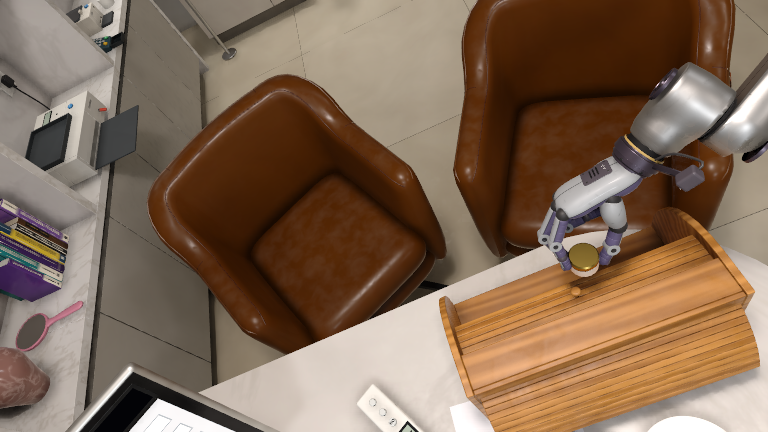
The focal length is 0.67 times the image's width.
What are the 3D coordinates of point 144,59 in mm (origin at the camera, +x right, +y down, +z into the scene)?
(-1133, -740, 2477)

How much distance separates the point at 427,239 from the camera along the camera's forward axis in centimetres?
159.0

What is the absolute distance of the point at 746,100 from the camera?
60.0 cm

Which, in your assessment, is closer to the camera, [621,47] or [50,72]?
[621,47]

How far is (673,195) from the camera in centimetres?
131.4

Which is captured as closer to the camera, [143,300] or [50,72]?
[143,300]

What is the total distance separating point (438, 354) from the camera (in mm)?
1024

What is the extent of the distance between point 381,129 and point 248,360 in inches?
45.91

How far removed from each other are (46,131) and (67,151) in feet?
0.67

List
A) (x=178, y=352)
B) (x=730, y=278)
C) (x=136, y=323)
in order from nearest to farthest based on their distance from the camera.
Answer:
(x=730, y=278), (x=136, y=323), (x=178, y=352)

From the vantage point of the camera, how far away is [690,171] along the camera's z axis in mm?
594

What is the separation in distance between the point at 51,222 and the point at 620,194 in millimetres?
1722

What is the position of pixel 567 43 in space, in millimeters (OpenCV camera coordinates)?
(513, -482, 1462)

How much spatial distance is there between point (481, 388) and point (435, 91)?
6.088 feet

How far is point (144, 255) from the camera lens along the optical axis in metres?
1.87

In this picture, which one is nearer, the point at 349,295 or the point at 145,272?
the point at 349,295

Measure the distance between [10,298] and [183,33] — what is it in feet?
7.99

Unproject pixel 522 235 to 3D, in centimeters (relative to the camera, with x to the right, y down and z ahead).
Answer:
(38.0, 5.4, 143.6)

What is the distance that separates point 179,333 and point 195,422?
47.13 inches

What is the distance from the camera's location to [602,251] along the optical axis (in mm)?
752

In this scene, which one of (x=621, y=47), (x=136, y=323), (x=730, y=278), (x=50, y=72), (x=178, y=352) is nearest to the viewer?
(x=730, y=278)

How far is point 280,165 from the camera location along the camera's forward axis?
169.5 centimetres

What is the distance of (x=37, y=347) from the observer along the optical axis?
1.50m
